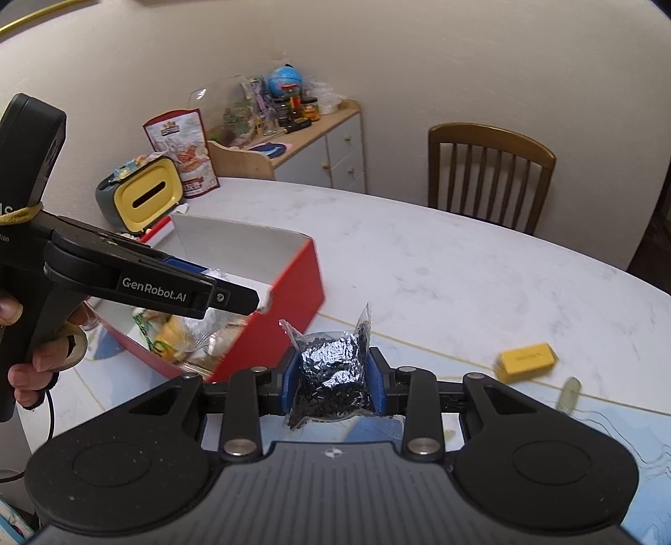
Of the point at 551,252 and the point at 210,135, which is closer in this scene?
the point at 551,252

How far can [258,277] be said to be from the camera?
18.50 inches

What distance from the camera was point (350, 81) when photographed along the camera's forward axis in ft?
3.392

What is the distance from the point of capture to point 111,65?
20.01 inches

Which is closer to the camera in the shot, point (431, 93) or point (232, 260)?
point (232, 260)

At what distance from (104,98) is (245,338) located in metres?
0.762

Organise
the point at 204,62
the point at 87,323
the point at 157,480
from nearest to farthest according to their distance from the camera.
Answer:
the point at 157,480, the point at 87,323, the point at 204,62

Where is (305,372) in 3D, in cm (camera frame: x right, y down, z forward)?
(-1.1, 3.9, 12.7)

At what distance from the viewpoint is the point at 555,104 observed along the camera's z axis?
0.727 meters

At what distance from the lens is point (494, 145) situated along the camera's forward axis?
33.95 inches

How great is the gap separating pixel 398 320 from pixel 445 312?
2.59 inches

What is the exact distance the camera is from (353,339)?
0.444 feet

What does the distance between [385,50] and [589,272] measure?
97.3 cm

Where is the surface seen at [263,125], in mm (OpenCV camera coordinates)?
(-234, -524, 959)

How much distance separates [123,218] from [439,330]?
65.1 cm

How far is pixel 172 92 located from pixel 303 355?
3.113ft

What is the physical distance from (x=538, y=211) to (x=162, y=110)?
1.236m

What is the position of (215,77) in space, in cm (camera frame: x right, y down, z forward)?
(-38.9, -67.6, 83.4)

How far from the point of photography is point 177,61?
684 mm

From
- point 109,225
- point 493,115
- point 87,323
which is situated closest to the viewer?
point 87,323

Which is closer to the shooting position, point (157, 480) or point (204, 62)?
point (157, 480)

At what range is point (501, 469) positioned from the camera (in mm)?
45

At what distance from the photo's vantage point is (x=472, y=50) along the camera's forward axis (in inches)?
29.75
